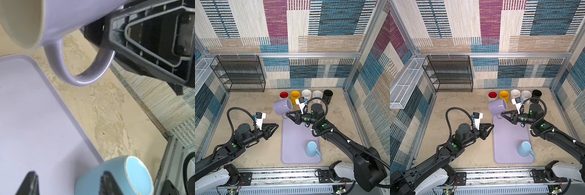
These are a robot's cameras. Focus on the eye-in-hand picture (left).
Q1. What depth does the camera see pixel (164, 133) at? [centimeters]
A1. 77.7 centimeters.

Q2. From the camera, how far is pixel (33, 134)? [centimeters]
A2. 37.3 centimeters.

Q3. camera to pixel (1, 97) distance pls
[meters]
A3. 0.362 meters.

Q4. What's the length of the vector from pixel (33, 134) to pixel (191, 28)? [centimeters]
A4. 30.0 centimeters.

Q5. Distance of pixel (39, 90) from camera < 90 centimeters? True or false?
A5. True.

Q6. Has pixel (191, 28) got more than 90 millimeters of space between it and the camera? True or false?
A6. True.

